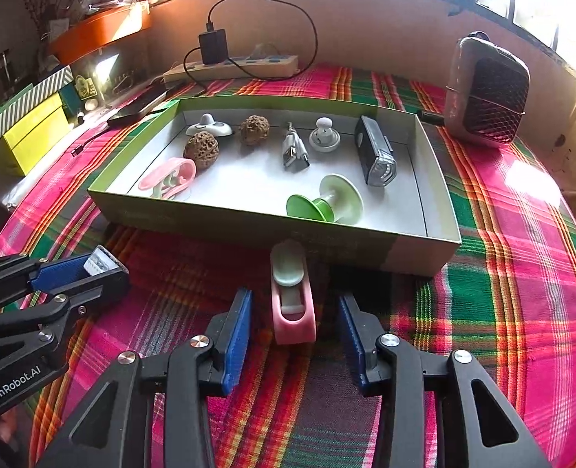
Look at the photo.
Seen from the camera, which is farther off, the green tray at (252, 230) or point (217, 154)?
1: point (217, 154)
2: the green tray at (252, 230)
1
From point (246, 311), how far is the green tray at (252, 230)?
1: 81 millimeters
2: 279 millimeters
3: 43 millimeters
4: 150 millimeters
3
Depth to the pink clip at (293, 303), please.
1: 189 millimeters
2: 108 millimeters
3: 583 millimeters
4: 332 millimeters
2
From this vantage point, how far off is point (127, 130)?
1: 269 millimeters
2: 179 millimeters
1
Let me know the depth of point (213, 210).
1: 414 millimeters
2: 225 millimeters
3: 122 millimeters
3
